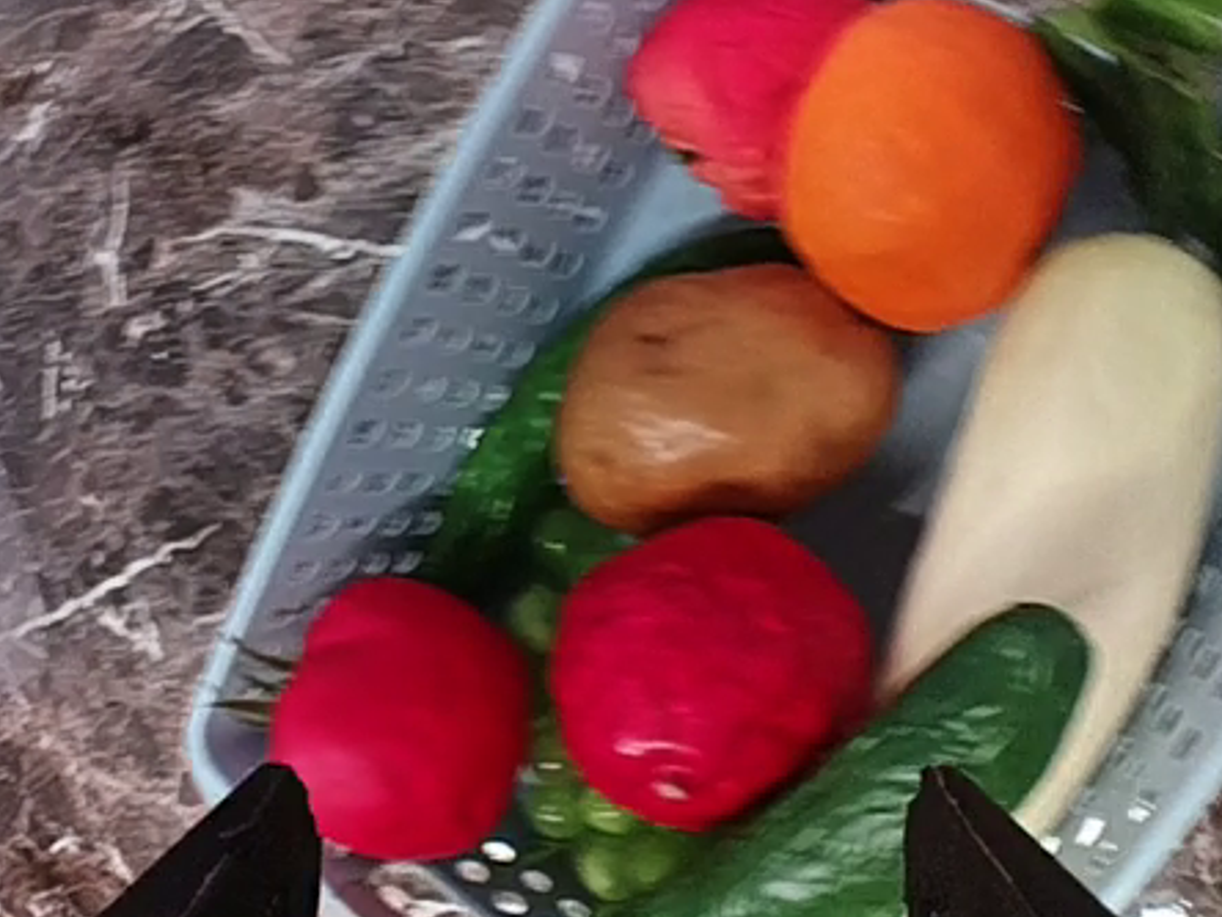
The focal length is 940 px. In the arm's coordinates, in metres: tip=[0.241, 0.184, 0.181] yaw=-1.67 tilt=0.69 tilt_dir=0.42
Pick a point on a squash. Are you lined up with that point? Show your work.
Squash: at (1077, 494)
Going straight down, the gripper lands at: (791, 660)
Error right in the image ≈ 0.057 m
Error up in the image ≈ 0.032 m
Image right, in the arm's axes = (cos(yaw), sin(yaw)) = (cos(-1.67), sin(-1.67)) = (-0.099, -0.995)
Image up, in the arm's axes = (-sin(yaw), cos(yaw)) = (0.995, -0.099)
Move = error right · image right + error up · image up = 0.057 · (-0.099, -0.995) + 0.032 · (0.995, -0.099) = (0.026, -0.060) m
Goal = tip + move = (0.241, 0.184) + (0.026, -0.060) = (0.267, 0.124) m
Length of the move = √(0.026² + (-0.060)²) = 0.065 m
Lined up (within 0.02 m)? 0.065 ≥ 0.02, so no
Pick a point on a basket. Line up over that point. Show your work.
Basket: at (557, 196)
Going straight down, the gripper lands at: (791, 660)
Error right in the image ≈ -0.067 m
Error up in the image ≈ 0.112 m
Image right, in the arm's axes = (cos(yaw), sin(yaw)) = (cos(-1.67), sin(-1.67)) = (-0.099, -0.995)
Image up, in the arm's axes = (-sin(yaw), cos(yaw)) = (0.995, -0.099)
Move = error right · image right + error up · image up = -0.067 · (-0.099, -0.995) + 0.112 · (0.995, -0.099) = (0.118, 0.056) m
Goal = tip + move = (0.241, 0.184) + (0.118, 0.056) = (0.359, 0.240) m
Length of the move = √(0.118² + 0.056²) = 0.131 m
Lined up before moving (within 0.02 m)? 0.131 ≥ 0.02, so no
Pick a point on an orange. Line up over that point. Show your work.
Orange: at (937, 133)
Going straight down, the gripper lands at: (791, 660)
Error right in the image ≈ 0.034 m
Error up in the image ≈ 0.104 m
Image right, in the arm's axes = (cos(yaw), sin(yaw)) = (cos(-1.67), sin(-1.67)) = (-0.099, -0.995)
Image up, in the arm's axes = (-sin(yaw), cos(yaw)) = (0.995, -0.099)
Move = error right · image right + error up · image up = 0.034 · (-0.099, -0.995) + 0.104 · (0.995, -0.099) = (0.100, -0.044) m
Goal = tip + move = (0.241, 0.184) + (0.100, -0.044) = (0.341, 0.140) m
Length of the move = √(0.100² + (-0.044)²) = 0.109 m
Lined up before moving (within 0.02 m)? 0.109 ≥ 0.02, so no
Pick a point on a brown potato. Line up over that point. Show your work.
Brown potato: at (733, 389)
Going straight down, the gripper lands at: (791, 660)
Error right in the image ≈ -0.018 m
Error up in the image ≈ 0.058 m
Image right, in the arm's axes = (cos(yaw), sin(yaw)) = (cos(-1.67), sin(-1.67)) = (-0.099, -0.995)
Image up, in the arm's axes = (-sin(yaw), cos(yaw)) = (0.995, -0.099)
Move = error right · image right + error up · image up = -0.018 · (-0.099, -0.995) + 0.058 · (0.995, -0.099) = (0.059, 0.012) m
Goal = tip + move = (0.241, 0.184) + (0.059, 0.012) = (0.300, 0.196) m
Length of the move = √(0.059² + 0.012²) = 0.060 m
Lined up before moving (within 0.02 m)? 0.060 ≥ 0.02, so no
